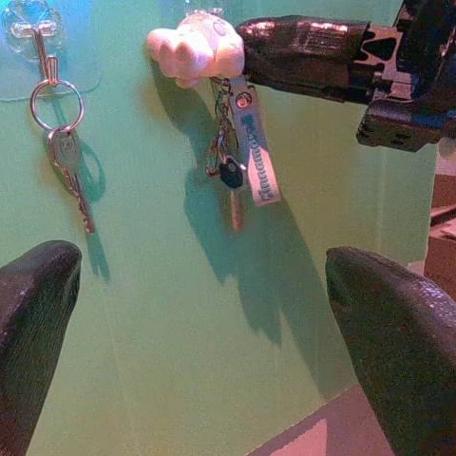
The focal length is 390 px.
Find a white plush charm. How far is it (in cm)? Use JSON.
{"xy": [204, 47], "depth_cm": 16.7}
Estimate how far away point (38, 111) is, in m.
0.176
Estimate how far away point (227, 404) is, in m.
0.289
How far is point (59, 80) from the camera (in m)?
0.177
